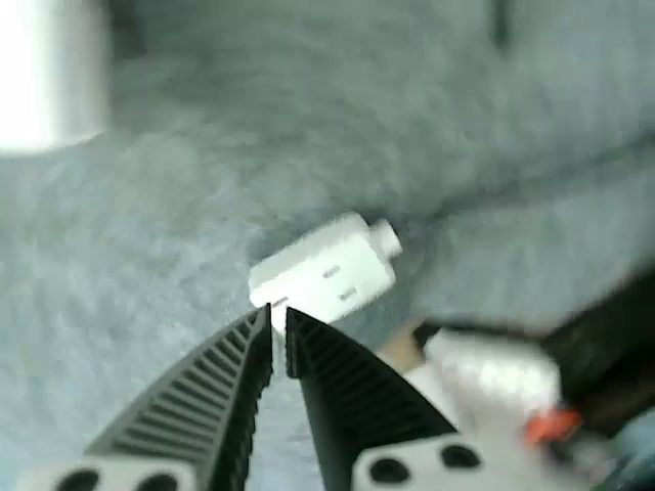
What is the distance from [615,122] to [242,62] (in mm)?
132

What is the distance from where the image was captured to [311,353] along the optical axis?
0.11m

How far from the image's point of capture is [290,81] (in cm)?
14.9

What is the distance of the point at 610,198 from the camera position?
7.13 inches

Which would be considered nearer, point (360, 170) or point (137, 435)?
point (137, 435)

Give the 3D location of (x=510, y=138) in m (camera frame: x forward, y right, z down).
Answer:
(0.165, 0.065, -0.038)

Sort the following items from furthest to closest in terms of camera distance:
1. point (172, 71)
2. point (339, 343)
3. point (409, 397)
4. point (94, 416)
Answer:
point (94, 416) → point (172, 71) → point (339, 343) → point (409, 397)

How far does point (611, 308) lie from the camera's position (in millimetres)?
207

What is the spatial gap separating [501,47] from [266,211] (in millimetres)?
96

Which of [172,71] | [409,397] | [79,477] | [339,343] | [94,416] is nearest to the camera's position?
[79,477]

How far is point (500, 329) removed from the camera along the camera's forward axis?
0.681 feet

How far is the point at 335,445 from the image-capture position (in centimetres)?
8.2

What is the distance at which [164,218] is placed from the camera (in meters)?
0.17

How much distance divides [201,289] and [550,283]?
0.477 feet

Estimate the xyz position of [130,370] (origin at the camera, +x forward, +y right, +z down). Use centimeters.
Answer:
(19.9, -8.4, 5.4)

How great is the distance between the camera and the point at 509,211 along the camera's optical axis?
17.9 centimetres

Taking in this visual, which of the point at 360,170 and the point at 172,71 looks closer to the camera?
the point at 172,71

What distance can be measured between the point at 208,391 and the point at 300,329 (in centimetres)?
3.2

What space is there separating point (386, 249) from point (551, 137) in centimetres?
7.1

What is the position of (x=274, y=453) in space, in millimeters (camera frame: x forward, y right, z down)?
(230, -25, 103)

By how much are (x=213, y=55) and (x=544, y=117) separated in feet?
0.37

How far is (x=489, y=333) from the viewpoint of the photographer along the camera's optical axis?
0.21m

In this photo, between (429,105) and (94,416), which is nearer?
(429,105)
